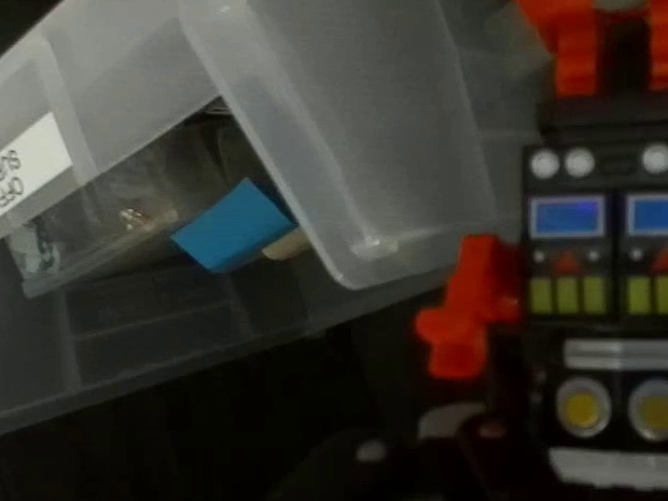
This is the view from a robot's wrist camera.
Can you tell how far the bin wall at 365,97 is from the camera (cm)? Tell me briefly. I'd estimate 19.9 cm.
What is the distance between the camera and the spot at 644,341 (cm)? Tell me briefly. I'd estimate 12.0 cm.
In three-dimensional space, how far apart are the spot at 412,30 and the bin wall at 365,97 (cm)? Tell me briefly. They're about 3.7 cm apart.
